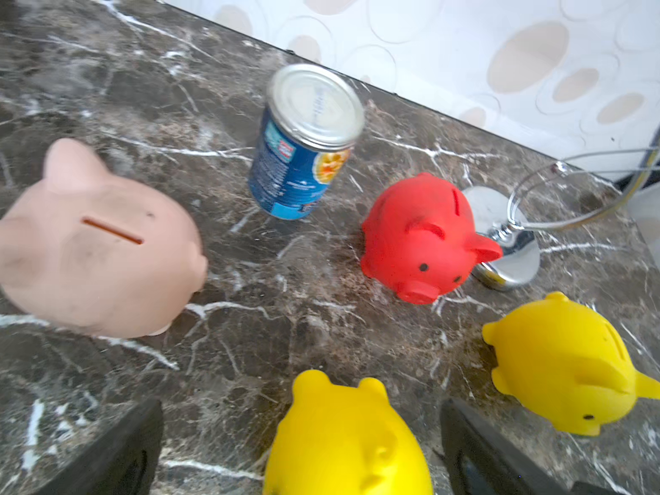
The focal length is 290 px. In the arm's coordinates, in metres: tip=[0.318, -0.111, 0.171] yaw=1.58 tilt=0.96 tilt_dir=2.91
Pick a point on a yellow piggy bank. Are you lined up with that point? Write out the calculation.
Yellow piggy bank: at (346, 458)
Spot straight below the gripper: (235, 406)
Error right in the picture ≈ 0.047 m
Error up in the picture ≈ -0.021 m
Picture right, in the arm's axes = (cos(yaw), sin(yaw)) = (cos(1.58), sin(1.58)) = (-0.009, 1.000)
Picture up, in the arm's axes = (-sin(yaw), cos(yaw)) = (-1.000, -0.009)
Move = error right · picture right + error up · picture up = 0.047 · (-0.009, 1.000) + (-0.021) · (-1.000, -0.009) = (0.021, 0.047) m
Target = tip + move = (0.318, -0.111) + (0.021, 0.047) = (0.339, -0.064) m
Length of the move = √(0.021² + 0.047²) = 0.051 m
Lined up (within 0.02 m)? 0.051 ≥ 0.02, so no
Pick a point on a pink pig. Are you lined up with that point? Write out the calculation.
Pink pig: at (92, 255)
Spot straight below the gripper: (235, 406)
Error right in the picture ≈ -0.094 m
Error up in the picture ≈ 0.069 m
Picture right, in the arm's axes = (cos(yaw), sin(yaw)) = (cos(1.58), sin(1.58)) = (-0.009, 1.000)
Picture up, in the arm's axes = (-sin(yaw), cos(yaw)) = (-1.000, -0.009)
Move = error right · picture right + error up · picture up = -0.094 · (-0.009, 1.000) + 0.069 · (-1.000, -0.009) = (-0.068, -0.095) m
Target = tip + move = (0.318, -0.111) + (-0.068, -0.095) = (0.250, -0.206) m
Length of the move = √((-0.068)² + (-0.095)²) = 0.117 m
Lined up (within 0.02 m)? 0.117 ≥ 0.02, so no
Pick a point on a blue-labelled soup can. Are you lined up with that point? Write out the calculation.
Blue-labelled soup can: at (312, 122)
Spot straight below the gripper: (235, 406)
Error right in the picture ≈ 0.028 m
Error up in the picture ≈ 0.191 m
Picture right, in the arm's axes = (cos(yaw), sin(yaw)) = (cos(1.58), sin(1.58)) = (-0.009, 1.000)
Picture up, in the arm's axes = (-sin(yaw), cos(yaw)) = (-1.000, -0.009)
Move = error right · picture right + error up · picture up = 0.028 · (-0.009, 1.000) + 0.191 · (-1.000, -0.009) = (-0.191, 0.026) m
Target = tip + move = (0.318, -0.111) + (-0.191, 0.026) = (0.127, -0.085) m
Length of the move = √((-0.191)² + 0.026²) = 0.193 m
Lined up (within 0.02 m)? 0.193 ≥ 0.02, so no
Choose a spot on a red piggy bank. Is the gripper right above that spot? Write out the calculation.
Red piggy bank: at (425, 248)
Spot straight below the gripper: (235, 406)
Error right in the picture ≈ 0.137 m
Error up in the picture ≈ 0.114 m
Picture right, in the arm's axes = (cos(yaw), sin(yaw)) = (cos(1.58), sin(1.58)) = (-0.009, 1.000)
Picture up, in the arm's axes = (-sin(yaw), cos(yaw)) = (-1.000, -0.009)
Move = error right · picture right + error up · picture up = 0.137 · (-0.009, 1.000) + 0.114 · (-1.000, -0.009) = (-0.115, 0.136) m
Target = tip + move = (0.318, -0.111) + (-0.115, 0.136) = (0.203, 0.025) m
Length of the move = √((-0.115)² + 0.136²) = 0.178 m
Lined up (within 0.02 m)? 0.178 ≥ 0.02, so no
